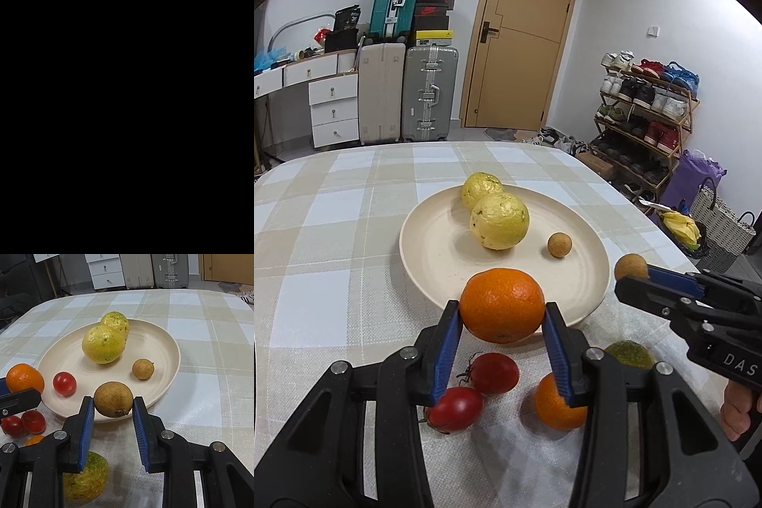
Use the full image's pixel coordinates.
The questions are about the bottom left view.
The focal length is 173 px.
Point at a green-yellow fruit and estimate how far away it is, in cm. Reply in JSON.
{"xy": [87, 476], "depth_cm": 10.3}
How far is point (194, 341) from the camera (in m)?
0.26
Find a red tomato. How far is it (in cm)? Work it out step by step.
Position in the image: (64, 383)
Edge pixels: (53, 377), (75, 390)
Size in pixels = √((75 − 53)² + (390 − 377)²) = 26 px
True size ≈ 3.2 cm
Distance from the camera = focal length × true size ÷ size in pixels = 173 × 3.2 ÷ 26 = 21.3 cm
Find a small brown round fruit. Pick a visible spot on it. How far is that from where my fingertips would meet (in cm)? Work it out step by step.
Where the fingertips would meet: pixel (113, 407), depth ≈ 12.9 cm
Small brown round fruit: pixel (113, 399), depth ≈ 11.3 cm
Ahead = object depth − fingertip depth = 11.3 − 12.9 = -1.6 cm
Right of the fingertips ≈ 0.0 cm
Down from the fingertips ≈ -1.1 cm
Distance = √(ahead² + right² + down²) = √((-1.6)² + 0.0² + (-1.1)²) = 1.9 cm
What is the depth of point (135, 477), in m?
0.13
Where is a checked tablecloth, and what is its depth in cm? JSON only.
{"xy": [231, 390], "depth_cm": 17.1}
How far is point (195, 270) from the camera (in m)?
1.78
